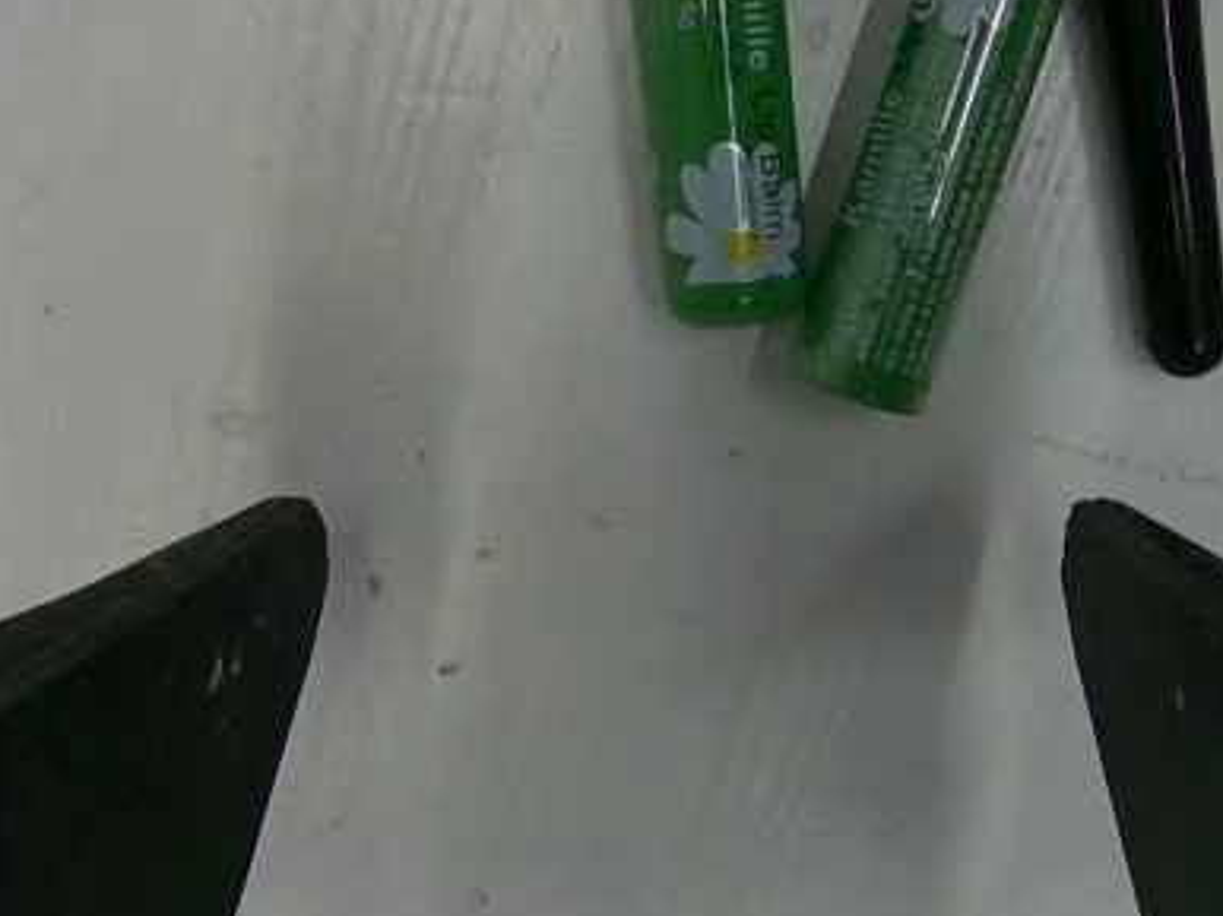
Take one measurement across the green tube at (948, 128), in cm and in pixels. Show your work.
Real size ≈ 1.7 cm
Opposite edges: (878, 104), (1010, 149)
Apparent size = √((1010 - 878)² + (149 - 104)²) = 139 px
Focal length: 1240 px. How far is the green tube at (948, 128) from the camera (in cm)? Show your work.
Depth = focal length · real size / apparent size = 1240 · 1.7 / 139 = 15.2 cm
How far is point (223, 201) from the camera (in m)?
0.156
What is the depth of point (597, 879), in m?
0.181
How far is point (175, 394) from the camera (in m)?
0.161
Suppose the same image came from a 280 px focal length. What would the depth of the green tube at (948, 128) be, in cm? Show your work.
Depth = focal length · real size / apparent size = 280 · 1.7 / 139 = 3.4 cm
